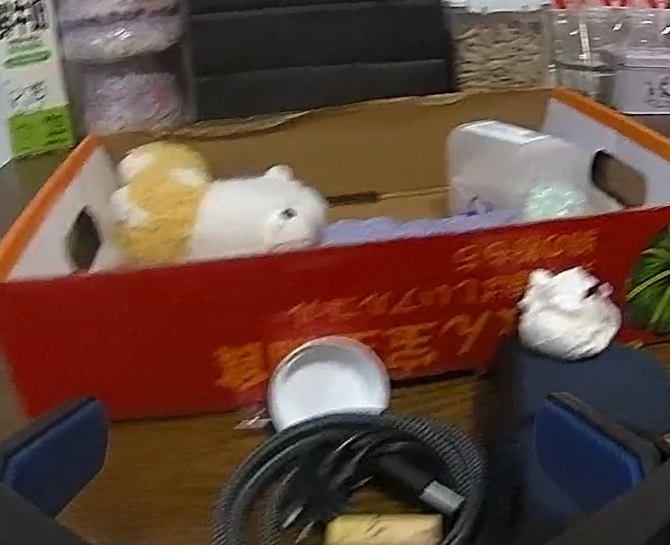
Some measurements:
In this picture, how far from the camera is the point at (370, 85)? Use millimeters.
Roughly 664 mm from the viewpoint.
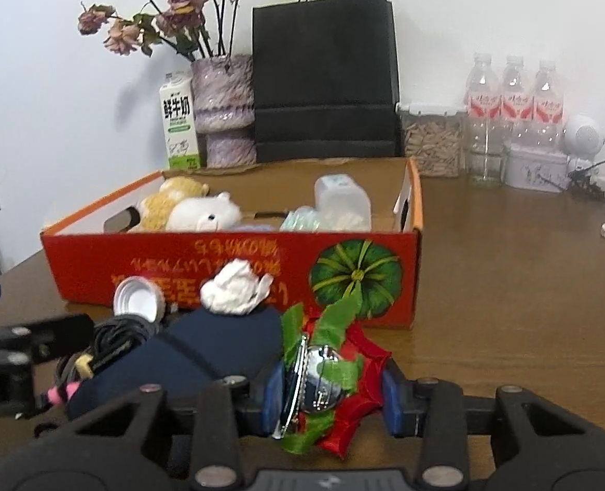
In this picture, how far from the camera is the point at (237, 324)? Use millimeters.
Roughly 217 mm from the viewpoint.
